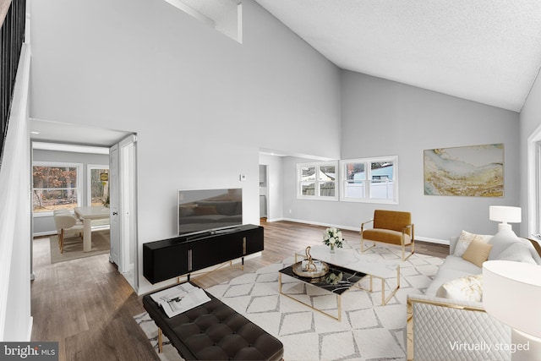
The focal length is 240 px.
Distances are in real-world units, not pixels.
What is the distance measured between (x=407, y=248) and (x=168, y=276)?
4723mm

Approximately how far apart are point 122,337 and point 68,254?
3.54 metres

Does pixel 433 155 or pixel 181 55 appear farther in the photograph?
pixel 433 155

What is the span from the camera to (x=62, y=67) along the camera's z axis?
8.75 ft

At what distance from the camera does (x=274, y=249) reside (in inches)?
202

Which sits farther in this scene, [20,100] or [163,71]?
[163,71]

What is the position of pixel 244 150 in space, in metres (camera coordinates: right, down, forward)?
(-0.49, -0.56, 4.55)

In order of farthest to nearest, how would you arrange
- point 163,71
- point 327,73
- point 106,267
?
point 327,73, point 106,267, point 163,71

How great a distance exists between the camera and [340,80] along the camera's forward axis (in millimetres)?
7070

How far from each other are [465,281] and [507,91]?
3.49 m

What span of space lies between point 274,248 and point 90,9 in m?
4.81

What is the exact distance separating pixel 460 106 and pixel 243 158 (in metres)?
4.70

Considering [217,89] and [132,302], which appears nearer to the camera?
[132,302]

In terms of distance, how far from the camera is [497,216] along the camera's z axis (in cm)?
345

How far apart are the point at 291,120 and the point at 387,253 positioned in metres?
3.46

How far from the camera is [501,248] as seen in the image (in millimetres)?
2652

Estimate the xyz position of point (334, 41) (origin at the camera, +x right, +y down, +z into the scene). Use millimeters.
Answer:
(1313, -2870, 4922)

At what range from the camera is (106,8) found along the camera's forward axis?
9.77 feet

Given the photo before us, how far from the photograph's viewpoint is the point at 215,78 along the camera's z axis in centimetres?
413

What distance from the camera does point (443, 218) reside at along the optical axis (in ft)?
17.5

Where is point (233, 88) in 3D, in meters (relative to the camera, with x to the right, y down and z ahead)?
(-0.67, -1.69, 4.38)

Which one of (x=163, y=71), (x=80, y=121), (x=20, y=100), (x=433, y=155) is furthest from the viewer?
(x=433, y=155)

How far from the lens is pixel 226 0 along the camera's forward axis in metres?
4.80
